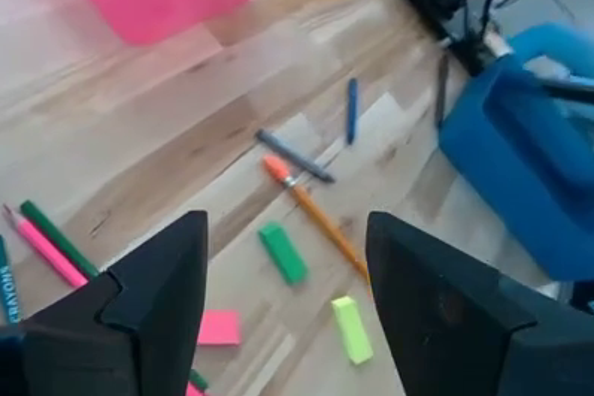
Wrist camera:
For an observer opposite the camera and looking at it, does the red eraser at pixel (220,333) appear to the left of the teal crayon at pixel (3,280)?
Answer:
yes
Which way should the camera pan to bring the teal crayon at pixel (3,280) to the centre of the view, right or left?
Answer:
left
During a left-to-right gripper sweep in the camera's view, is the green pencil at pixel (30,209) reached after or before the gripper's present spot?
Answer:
before
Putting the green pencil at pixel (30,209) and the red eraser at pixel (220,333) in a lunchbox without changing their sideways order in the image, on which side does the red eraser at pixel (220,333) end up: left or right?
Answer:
right
